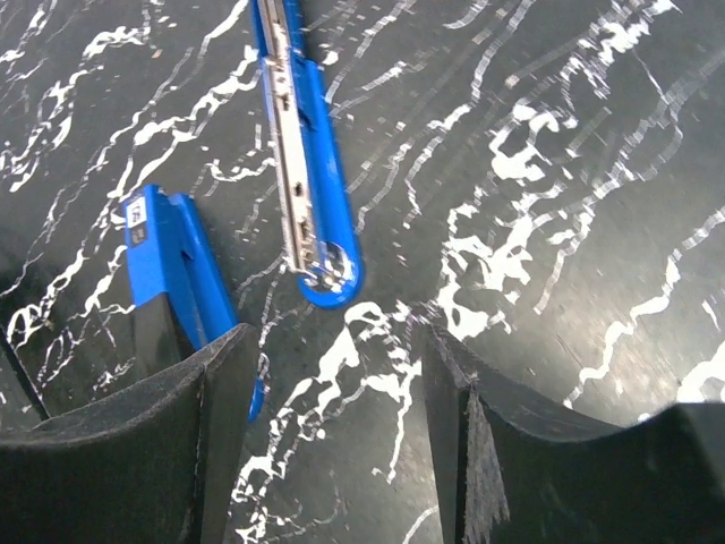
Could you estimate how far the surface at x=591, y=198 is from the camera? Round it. Approx. 0.23 m
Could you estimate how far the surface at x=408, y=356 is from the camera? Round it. Approx. 0.25 m
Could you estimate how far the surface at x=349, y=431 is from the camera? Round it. Approx. 0.26 m
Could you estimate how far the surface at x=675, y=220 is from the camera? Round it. Approx. 0.22 m
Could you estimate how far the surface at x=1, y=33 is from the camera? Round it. Approx. 0.44 m
